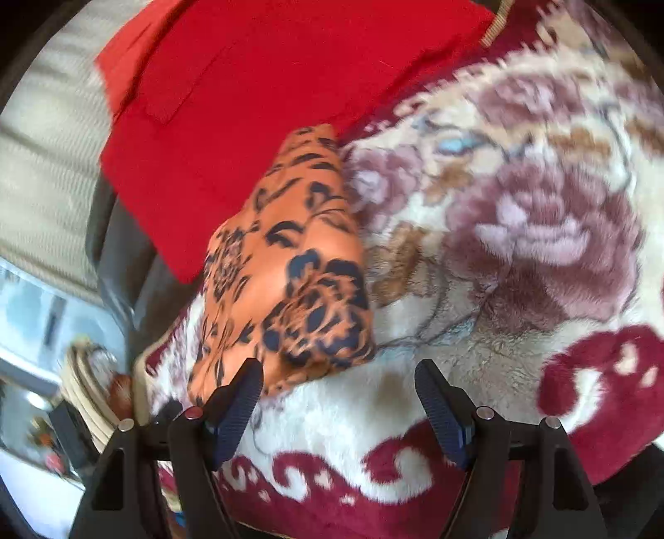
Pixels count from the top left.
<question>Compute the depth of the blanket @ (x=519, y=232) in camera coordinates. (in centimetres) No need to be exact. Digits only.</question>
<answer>13</answer>
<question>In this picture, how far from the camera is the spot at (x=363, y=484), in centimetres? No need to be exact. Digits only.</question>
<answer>14</answer>
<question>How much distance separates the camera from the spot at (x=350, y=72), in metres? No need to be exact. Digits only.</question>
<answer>0.31</answer>
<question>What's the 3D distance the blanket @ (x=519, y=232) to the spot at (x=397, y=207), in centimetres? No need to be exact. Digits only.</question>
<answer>11</answer>
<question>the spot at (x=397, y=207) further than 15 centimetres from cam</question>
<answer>yes</answer>
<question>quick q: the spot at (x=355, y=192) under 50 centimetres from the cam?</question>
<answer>yes</answer>
